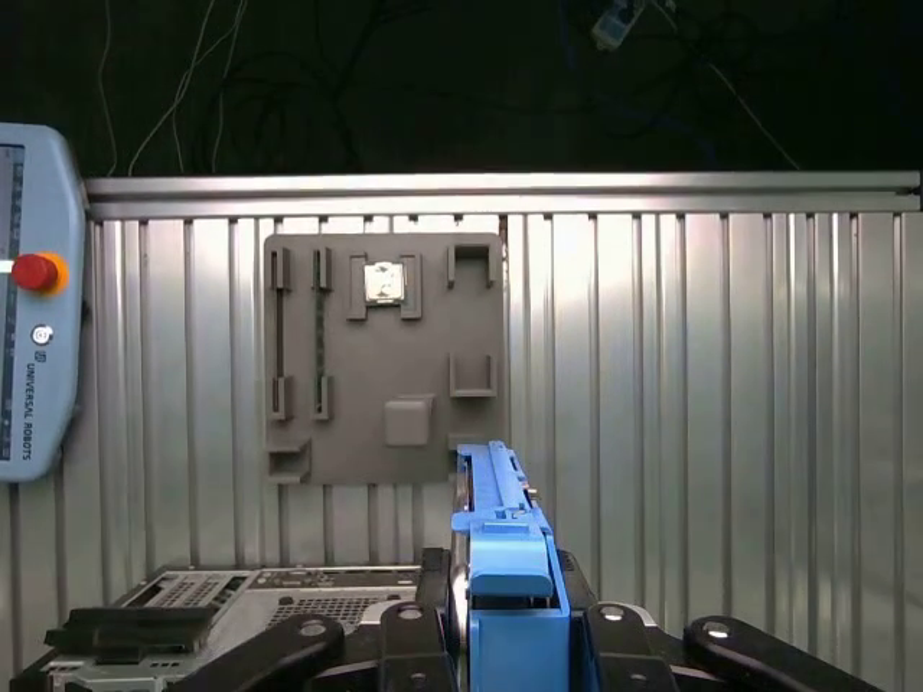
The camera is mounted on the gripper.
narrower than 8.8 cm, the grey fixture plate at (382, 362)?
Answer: No
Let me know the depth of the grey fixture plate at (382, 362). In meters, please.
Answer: Approx. 0.501 m
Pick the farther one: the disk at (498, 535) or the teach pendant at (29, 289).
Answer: The teach pendant
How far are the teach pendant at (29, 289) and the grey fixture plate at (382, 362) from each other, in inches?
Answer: Approx. 11.3 in
